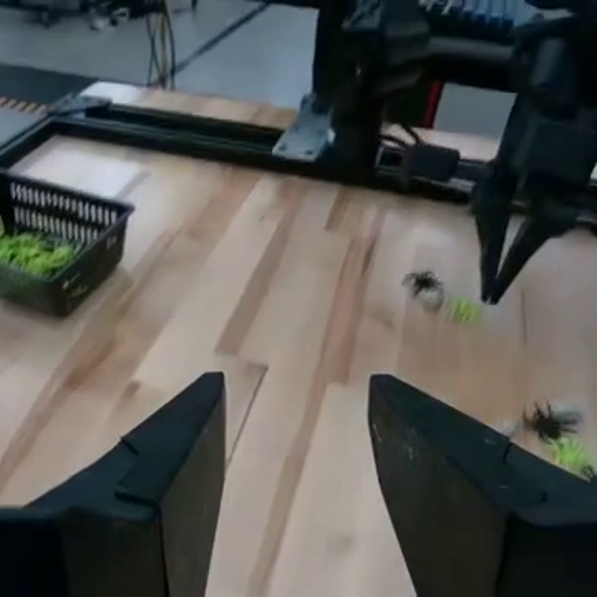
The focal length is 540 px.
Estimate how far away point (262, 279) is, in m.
0.461
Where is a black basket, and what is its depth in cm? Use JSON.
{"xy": [7, 201], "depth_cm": 49.4}
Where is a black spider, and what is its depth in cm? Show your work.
Location: (549, 423)
Edges: (523, 415), (573, 430)
Apparent size = sqrt((573 - 523)^2 + (430 - 415)^2) = 52 px
Real size ≈ 3.2 cm
Distance from the camera = focal length * real size / apparent size = 540 * 3.2 / 52 = 33.2 cm
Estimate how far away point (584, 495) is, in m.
0.061
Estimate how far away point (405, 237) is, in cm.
51.1
